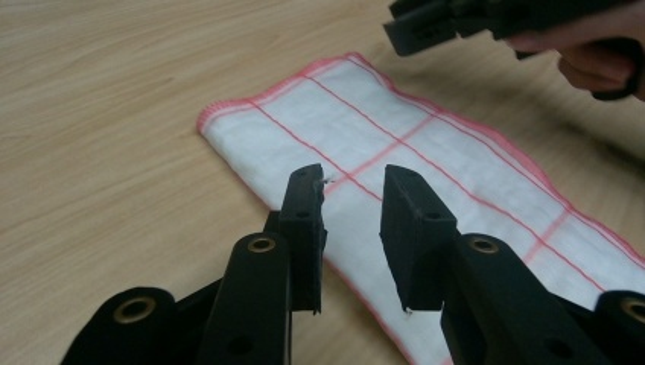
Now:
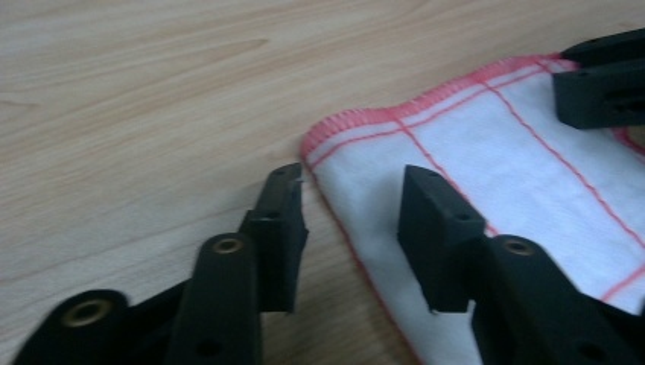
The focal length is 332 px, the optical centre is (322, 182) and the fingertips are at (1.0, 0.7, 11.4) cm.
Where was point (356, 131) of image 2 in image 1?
[225, 110]
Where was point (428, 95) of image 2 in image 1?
[271, 88]
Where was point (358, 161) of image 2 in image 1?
[229, 127]
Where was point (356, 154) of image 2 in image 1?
[227, 122]
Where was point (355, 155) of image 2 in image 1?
[226, 123]
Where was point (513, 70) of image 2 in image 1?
[322, 65]
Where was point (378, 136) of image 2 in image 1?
[238, 111]
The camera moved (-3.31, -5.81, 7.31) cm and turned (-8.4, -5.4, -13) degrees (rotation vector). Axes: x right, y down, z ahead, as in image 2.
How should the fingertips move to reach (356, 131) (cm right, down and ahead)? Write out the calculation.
In image 1: (225, 110)
Lens distortion: small
With the camera's turn undone = (225, 110) rotated by (8.4, 5.4, 13) degrees = (279, 42)
Shift in y = 42 - 131 = -89 px
Pixels from centre = 42 - 182 = -140 px
Depth = (focal length * move down - pixels from centre * move ahead) / shift = (332 * (-5.81) - (-140) * 7.31) / (-89) = (-1928.92 - (-1023.4)) / (-89) = -905.52 / (-89) = 10.2 cm
Right of the camera = (x - centre x) * depth / focal length = (356 - 322) * 10.2 / 332 = 1.0 cm
Down from the camera = (y - centre y) * depth / focal length = (131 - 182) * 10.2 / 332 = -1.6 cm
Offset = (right, down, depth) - fingertips = (1.0, -1.6, 10.2) - (1.0, 0.7, 11.4) = (0.0, -2.3, -1.2) cm
If I closed now, would that point be between the fingertips? no
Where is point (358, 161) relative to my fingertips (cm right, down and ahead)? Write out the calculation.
In image 1: (229, 127)
Lens distortion: small
With the camera's turn undone = (229, 127) rotated by (8.4, 5.4, 13) degrees = (279, 61)
Shift in y = 61 - 161 = -100 px
Pixels from centre = 61 - 182 = -121 px
Depth = (focal length * move down - pixels from centre * move ahead) / shift = (332 * (-5.81) - (-121) * 7.31) / (-100) = (-1928.92 - (-884.51)) / (-100) = -1044.41 / (-100) = 10.4 cm
Right of the camera = (x - centre x) * depth / focal length = (358 - 322) * 10.4 / 332 = 1.1 cm
Down from the camera = (y - centre y) * depth / focal length = (161 - 182) * 10.4 / 332 = -0.7 cm
Offset = (right, down, depth) - fingertips = (1.1, -0.7, 10.4) - (1.0, 0.7, 11.4) = (0.1, -1.4, -1.0) cm
If I closed now, would that point be between the fingertips? maybe
